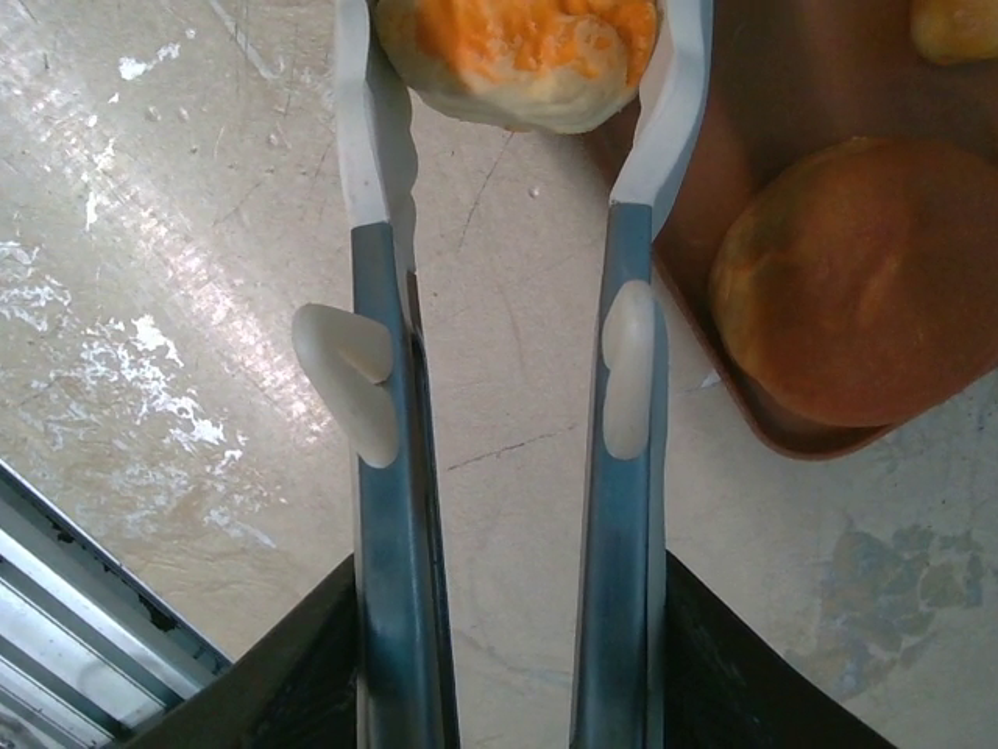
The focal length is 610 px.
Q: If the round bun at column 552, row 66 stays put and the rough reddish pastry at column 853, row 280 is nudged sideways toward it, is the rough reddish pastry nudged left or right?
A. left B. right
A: A. left
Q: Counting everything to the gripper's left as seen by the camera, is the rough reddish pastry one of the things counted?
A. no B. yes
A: A. no
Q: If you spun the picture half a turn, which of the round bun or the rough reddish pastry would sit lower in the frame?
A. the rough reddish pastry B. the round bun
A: B. the round bun
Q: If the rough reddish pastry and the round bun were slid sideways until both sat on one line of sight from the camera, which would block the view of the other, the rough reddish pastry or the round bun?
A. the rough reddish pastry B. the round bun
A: B. the round bun
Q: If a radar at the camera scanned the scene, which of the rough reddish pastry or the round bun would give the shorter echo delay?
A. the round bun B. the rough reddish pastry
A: A. the round bun
